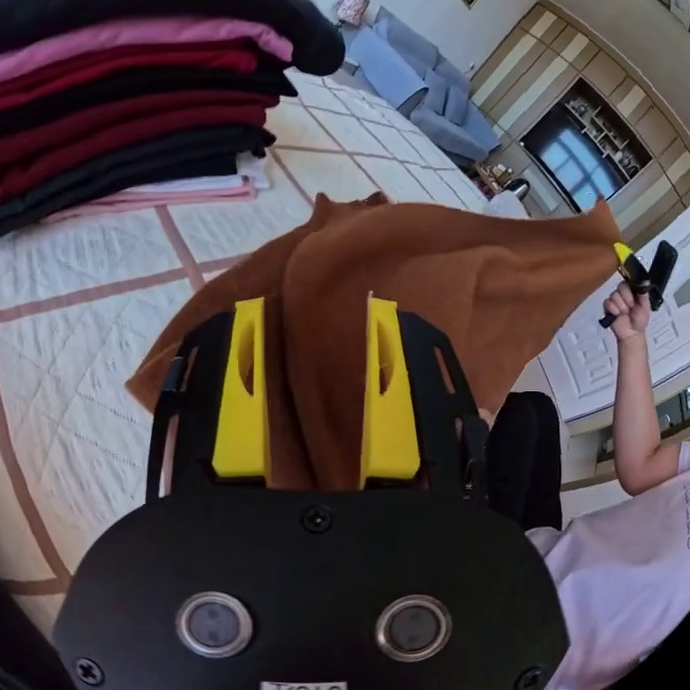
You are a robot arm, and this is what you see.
The spot at pixel (384, 181) is how far from the camera? Give it in m. Number only.
0.538

Depth estimate for the spot at pixel (415, 76), please. Give it in m. Number only.
1.415

Is the spot at pixel (83, 257) nearer than 0.075 m to the camera or not? True or false?
False

Camera-to-spot at pixel (87, 126) range? Give it in m. Number only.
0.109

Which sits in front relative to the camera, the spot at pixel (501, 179) or the spot at pixel (255, 203)?
spot at pixel (255, 203)

Give me the range from the camera to the spot at pixel (167, 284). Give it in m. Number only.
0.216

What's the length of the vector from the spot at pixel (167, 284) to the spot at pixel (83, 257)? Give it in m. Number only.
0.092

